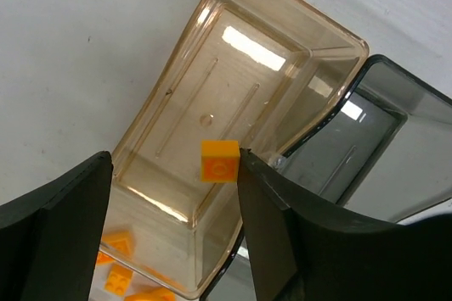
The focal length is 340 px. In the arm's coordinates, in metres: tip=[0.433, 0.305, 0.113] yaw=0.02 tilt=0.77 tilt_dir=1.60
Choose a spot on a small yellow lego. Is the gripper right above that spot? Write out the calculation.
Small yellow lego: pixel (220, 154)
Going straight down, the gripper lands at: (179, 129)
Gap right in the image ≈ 0.020 m
Gap up in the image ≈ 0.003 m
Image right, in the arm's axes = (cos(yaw), sin(yaw)) = (cos(0.02), sin(0.02)) = (1.000, 0.020)
Image up, in the arm's axes = (-sin(yaw), cos(yaw)) = (-0.020, 1.000)
Move = gap right · image right + gap up · image up = 0.020 · (1.000, 0.020) + 0.003 · (-0.020, 1.000) = (0.020, 0.003) m
New position = tip + move = (0.433, 0.305) + (0.020, 0.003) = (0.453, 0.308) m
Distance to move = √(0.020² + 0.003²) = 0.02022 m
Lined up (within 0.02 m)? 0.02022 ≥ 0.02, so no
